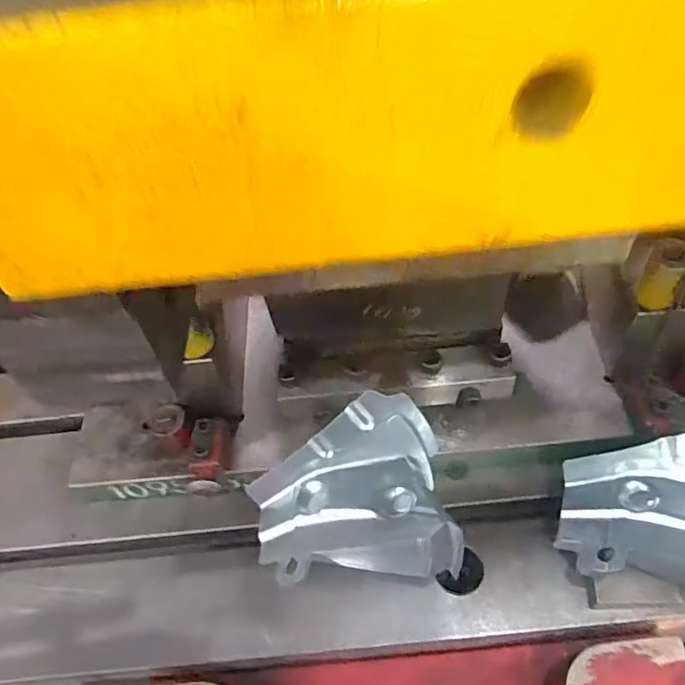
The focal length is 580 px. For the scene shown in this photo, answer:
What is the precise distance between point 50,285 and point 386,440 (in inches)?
15.19

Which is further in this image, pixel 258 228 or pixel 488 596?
pixel 488 596

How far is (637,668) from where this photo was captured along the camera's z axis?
0.475m

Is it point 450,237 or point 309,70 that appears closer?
point 309,70

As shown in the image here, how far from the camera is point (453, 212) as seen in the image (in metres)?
0.217

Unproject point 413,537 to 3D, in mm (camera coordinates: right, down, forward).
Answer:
(63, 170, 485)

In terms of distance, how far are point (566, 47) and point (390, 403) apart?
41.4cm

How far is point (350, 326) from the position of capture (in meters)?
0.649

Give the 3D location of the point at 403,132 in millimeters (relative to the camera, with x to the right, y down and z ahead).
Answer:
(20, -64, 194)

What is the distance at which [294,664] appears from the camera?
21.96 inches

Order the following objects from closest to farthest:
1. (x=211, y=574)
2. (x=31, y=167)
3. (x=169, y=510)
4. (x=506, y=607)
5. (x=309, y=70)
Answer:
(x=309, y=70) < (x=31, y=167) < (x=506, y=607) < (x=211, y=574) < (x=169, y=510)

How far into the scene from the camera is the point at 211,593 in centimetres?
59.0

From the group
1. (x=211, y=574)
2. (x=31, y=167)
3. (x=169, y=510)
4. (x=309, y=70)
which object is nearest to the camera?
(x=309, y=70)

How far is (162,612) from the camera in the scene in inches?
22.91

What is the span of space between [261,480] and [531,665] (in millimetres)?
343

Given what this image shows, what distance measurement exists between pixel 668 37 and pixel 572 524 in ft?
1.567

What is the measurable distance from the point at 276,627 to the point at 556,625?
0.928 feet

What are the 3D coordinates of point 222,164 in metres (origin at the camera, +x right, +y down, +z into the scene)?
(-0.037, -0.055, 0.201)

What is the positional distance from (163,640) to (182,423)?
22.7 centimetres

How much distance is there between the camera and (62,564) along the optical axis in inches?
25.16

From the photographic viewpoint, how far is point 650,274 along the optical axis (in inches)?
21.64

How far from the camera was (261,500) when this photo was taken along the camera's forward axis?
59.6cm

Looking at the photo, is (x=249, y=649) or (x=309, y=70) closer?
(x=309, y=70)
